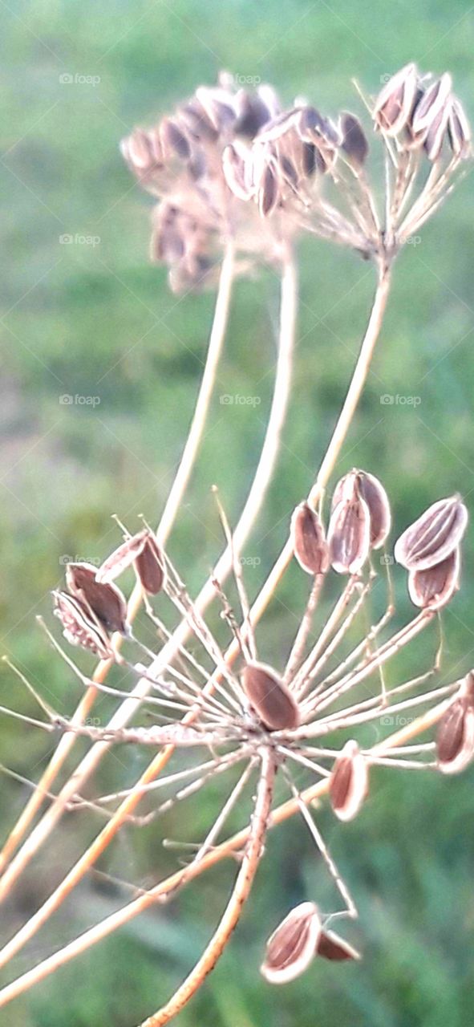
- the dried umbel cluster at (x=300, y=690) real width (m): 0.03
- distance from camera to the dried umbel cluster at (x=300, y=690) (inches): 4
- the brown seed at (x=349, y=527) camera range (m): 0.09
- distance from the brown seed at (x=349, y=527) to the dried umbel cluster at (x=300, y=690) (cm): 1
